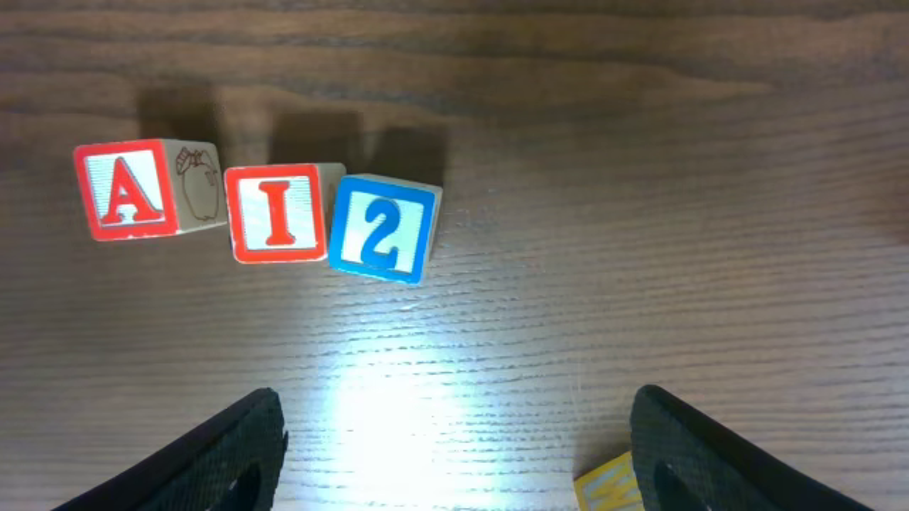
(1) Am I to the right of the blue-bordered block, meaning I should slide left?
Solution: yes
(2) How should I move, left or right, to get my gripper in line with the red-faced cube located at x=279, y=193?
Solution: left
(3) Looking through the wrist camera, do I go up or down to face the red-faced cube located at x=279, y=193 head-on?
Solution: up
(4) Would the blue-bordered block remain out ahead of the end effector after it moves 9.4 cm forward?
Solution: no
